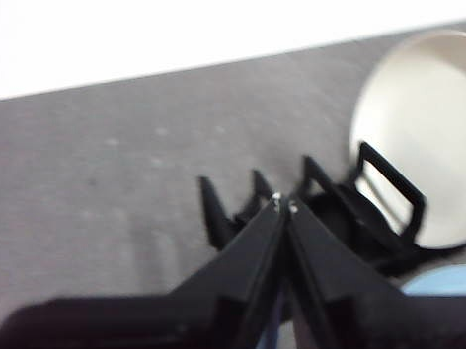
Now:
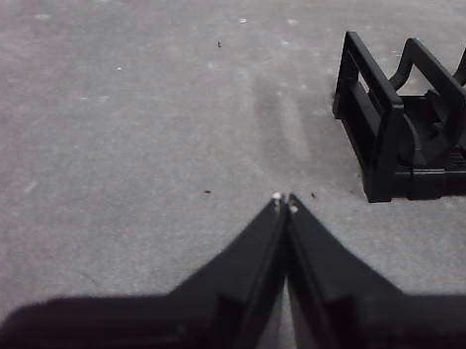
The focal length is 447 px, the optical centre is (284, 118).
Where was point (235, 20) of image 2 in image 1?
[105, 143]
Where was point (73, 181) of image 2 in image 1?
out of view
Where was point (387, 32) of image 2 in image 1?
[251, 121]
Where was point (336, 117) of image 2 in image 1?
[210, 245]
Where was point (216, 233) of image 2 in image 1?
out of view
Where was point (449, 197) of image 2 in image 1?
hidden
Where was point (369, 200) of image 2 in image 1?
hidden
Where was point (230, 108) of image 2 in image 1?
[109, 265]
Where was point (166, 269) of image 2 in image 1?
out of view
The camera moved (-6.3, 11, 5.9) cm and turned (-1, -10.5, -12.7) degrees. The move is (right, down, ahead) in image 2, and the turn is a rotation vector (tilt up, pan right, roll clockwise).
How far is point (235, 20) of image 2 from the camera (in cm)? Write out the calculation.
In image 1: (105, 143)
Lens distortion: small
Without the rotation = (105, 143) rotated by (1, 10.5, 12.7) degrees = (194, 105)
Disparity in y = 105 - 20 = 85 px
Pixels from centre = 105 - 118 = -13 px
Depth = (focal length * move down - pixels from centre * move ahead) / disparity = (447 * 11 - (-13) * 5.9) / 85 = (4917 - (-76.7)) / 85 = 4993.7 / 85 = 58.7 cm
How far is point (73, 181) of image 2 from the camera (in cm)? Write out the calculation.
In image 1: out of view, so can't triangulate
Estimated depth ~ 30.0 cm
